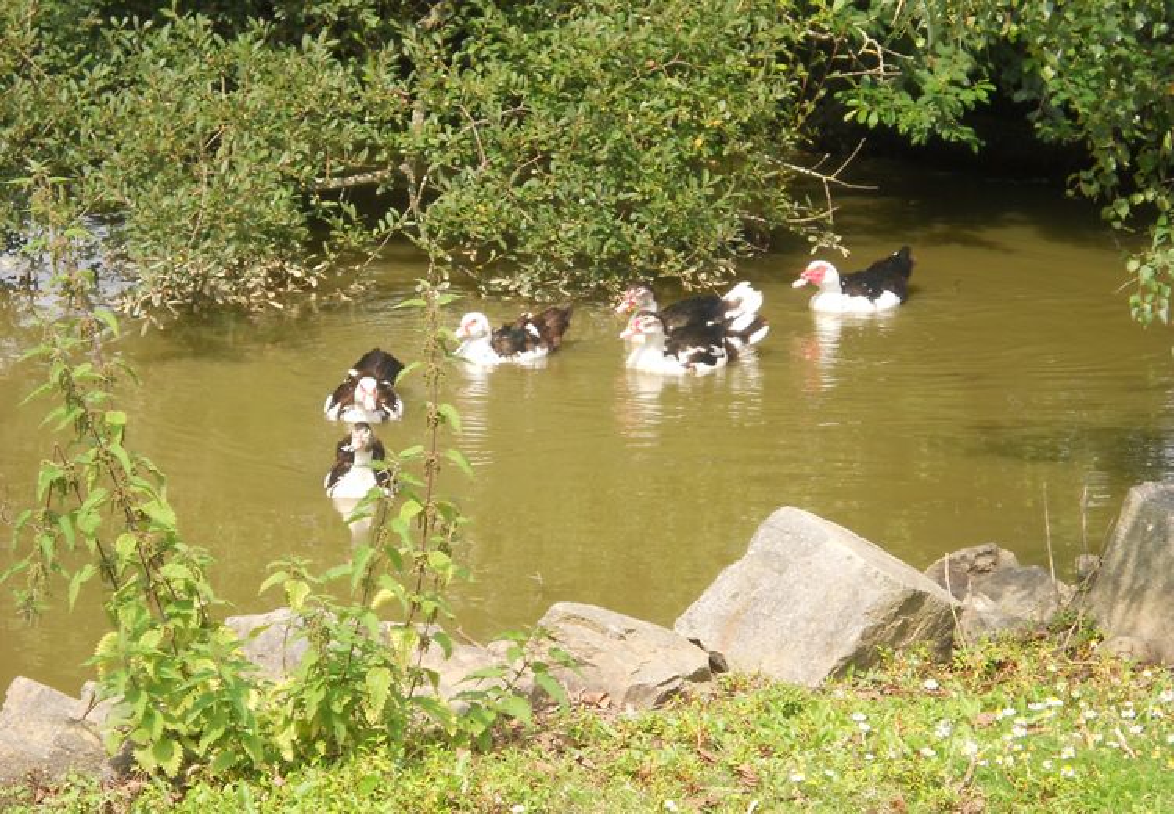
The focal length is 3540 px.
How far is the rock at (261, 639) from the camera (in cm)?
1346.1
